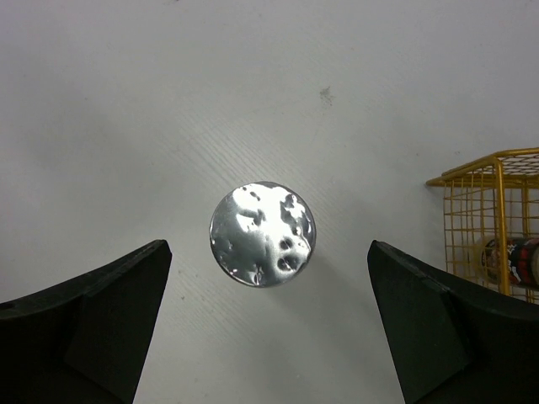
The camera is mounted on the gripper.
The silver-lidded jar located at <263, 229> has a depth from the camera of 17.2 cm.
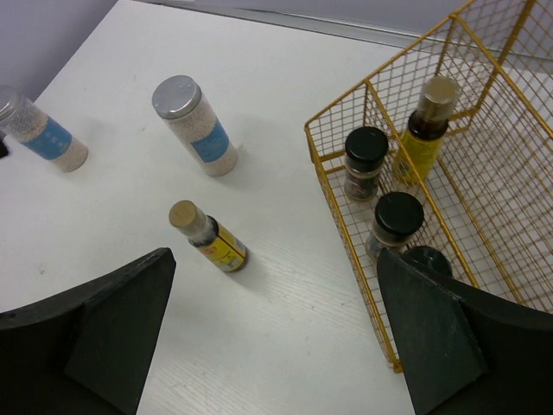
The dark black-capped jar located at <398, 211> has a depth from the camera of 28.7 cm.
